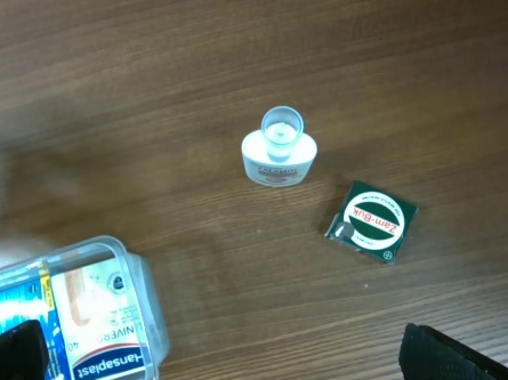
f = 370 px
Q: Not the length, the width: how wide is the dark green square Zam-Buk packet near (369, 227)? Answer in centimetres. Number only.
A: 6.3
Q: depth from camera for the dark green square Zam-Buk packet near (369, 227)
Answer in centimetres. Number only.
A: 35.7
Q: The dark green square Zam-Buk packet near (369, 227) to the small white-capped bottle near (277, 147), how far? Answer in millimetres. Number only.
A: 137
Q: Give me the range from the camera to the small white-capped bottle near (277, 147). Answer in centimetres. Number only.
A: 28.6
